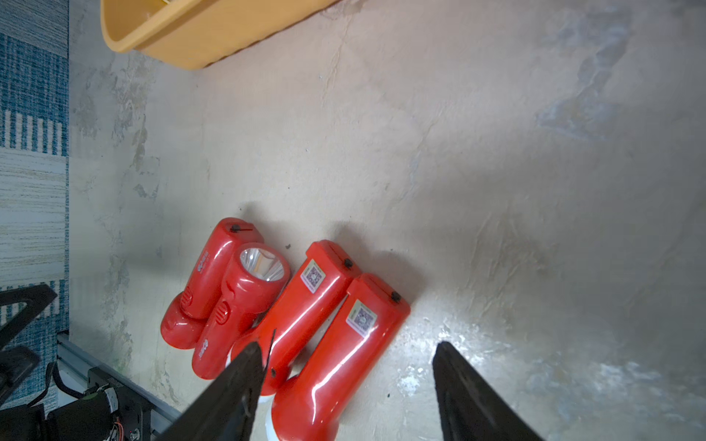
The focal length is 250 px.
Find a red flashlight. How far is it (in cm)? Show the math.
Position in the image: (189, 309)
Endpoints: (168, 343), (247, 222)
Size in pixels = √((247 - 168)² + (343 - 222)²) = 145 px
Physical size ≈ 12.5 cm
Distance = focal length × physical size / size in pixels = 250 × 12.5 / 145 = 21.6 cm
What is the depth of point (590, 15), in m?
0.120
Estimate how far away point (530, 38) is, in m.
0.131
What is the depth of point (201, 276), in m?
0.213
